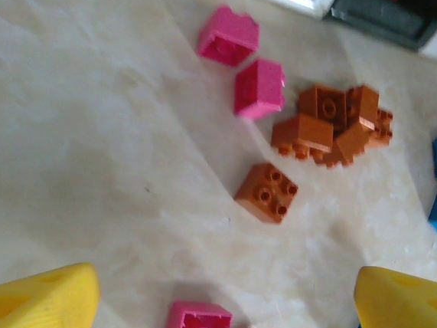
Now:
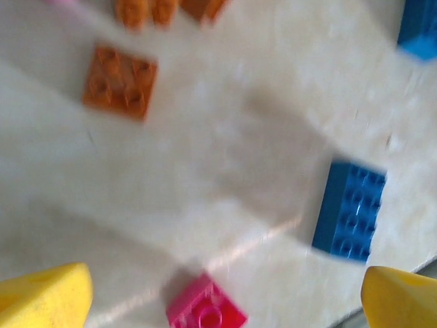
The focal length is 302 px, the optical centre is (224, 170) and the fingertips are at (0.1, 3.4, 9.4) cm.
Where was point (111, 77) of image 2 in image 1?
[272, 189]
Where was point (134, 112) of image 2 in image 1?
[275, 218]
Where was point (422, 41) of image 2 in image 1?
out of view
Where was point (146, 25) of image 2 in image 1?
[291, 156]
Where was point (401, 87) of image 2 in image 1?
[425, 251]
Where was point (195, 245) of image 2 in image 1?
out of view
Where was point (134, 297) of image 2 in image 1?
out of view
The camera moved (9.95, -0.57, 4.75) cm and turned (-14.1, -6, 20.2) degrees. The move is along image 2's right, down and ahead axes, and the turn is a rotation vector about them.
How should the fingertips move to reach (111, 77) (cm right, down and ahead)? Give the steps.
Same point in image 1: (272, 189)
Lens distortion: small
With the camera's turn undone = (272, 189) rotated by (14.1, 6, -20.2) degrees = (296, 91)
Parallax in x = 296 - 111 = 185 px
Pixels from centre = 296 - 224 = 72 px
Depth = (focal length * move right - pixels from centre * move ahead) / parallax = (302 * 9.95 - 72 * 4.75) / 185 = (3004.9 - 342) / 185 = 2662.9 / 185 = 14.4 cm
Right of the camera = (x - centre x) * depth / focal length = (111 - 224) * 14.4 / 302 = -5.4 cm
Down from the camera = (y - centre y) * depth / focal length = (77 - 170) * 14.4 / 302 = -4.4 cm
Offset = (right, down, depth) - fingertips = (-5.4, -4.4, 14.4) - (0.1, 3.4, 9.4) = (-5.5, -7.8, 5.0) cm
If I closed now, would that point be between the fingertips? no
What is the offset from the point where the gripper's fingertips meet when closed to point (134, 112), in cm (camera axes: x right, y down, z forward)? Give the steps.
Same point in image 1: (275, 218)
Lens distortion: small
With the camera's turn undone = (275, 218) rotated by (14.1, 6, -20.2) degrees = (308, 118)
Parallax in x = 308 - 134 = 174 px
Pixels from centre = 308 - 224 = 84 px
Depth = (focal length * move right - pixels from centre * move ahead) / parallax = (302 * 9.95 - 84 * 4.75) / 174 = (3004.9 - 399) / 174 = 2605.9 / 174 = 15.0 cm
Right of the camera = (x - centre x) * depth / focal length = (134 - 224) * 15.0 / 302 = -4.5 cm
Down from the camera = (y - centre y) * depth / focal length = (112 - 170) * 15.0 / 302 = -2.9 cm
Offset = (right, down, depth) - fingertips = (-4.5, -2.9, 15.0) - (0.1, 3.4, 9.4) = (-4.6, -6.3, 5.6) cm
If I closed now, would that point be between the fingertips? no
